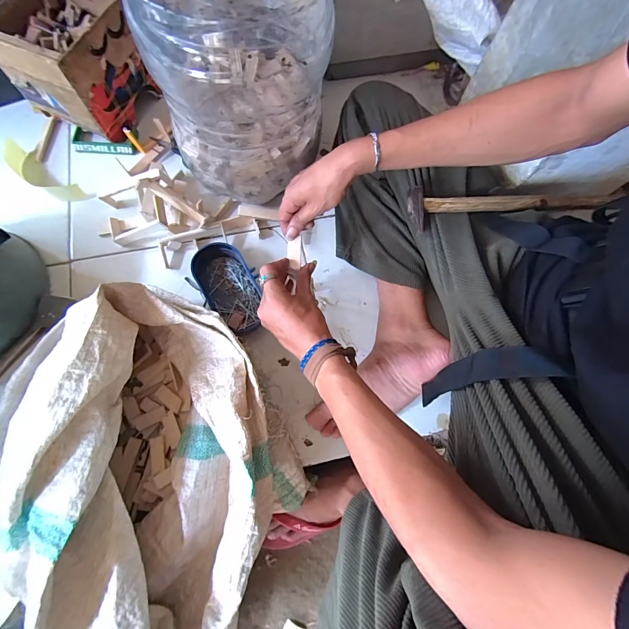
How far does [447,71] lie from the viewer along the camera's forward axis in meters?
0.71

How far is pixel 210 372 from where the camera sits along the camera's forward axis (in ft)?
1.42

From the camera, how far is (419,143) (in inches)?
14.83

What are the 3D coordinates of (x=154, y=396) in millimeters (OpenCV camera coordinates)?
(-240, 120, 499)

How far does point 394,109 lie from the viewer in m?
0.51

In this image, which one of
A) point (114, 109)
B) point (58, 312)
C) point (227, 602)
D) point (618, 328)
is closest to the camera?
point (618, 328)

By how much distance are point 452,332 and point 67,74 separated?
66.5cm

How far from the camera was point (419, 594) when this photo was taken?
0.26 metres

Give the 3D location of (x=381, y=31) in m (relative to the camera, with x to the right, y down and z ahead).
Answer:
(0.125, -0.530, 0.601)

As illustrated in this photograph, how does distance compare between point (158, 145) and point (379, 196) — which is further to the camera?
point (158, 145)

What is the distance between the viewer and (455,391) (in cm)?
38.5

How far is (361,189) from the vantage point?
0.52 meters

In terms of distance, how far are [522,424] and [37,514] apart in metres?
0.48

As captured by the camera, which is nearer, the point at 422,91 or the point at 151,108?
the point at 151,108

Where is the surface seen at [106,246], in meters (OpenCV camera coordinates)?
(-0.362, -0.121, 0.561)

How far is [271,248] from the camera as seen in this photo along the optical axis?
23.24 inches

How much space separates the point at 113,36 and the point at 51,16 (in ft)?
0.47

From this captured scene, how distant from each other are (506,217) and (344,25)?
457mm

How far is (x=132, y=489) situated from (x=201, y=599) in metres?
0.17

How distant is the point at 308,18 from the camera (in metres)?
0.46

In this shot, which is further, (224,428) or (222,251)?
(222,251)

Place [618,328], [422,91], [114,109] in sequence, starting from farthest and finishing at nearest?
[422,91], [114,109], [618,328]

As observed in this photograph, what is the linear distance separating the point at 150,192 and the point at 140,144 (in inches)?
6.40
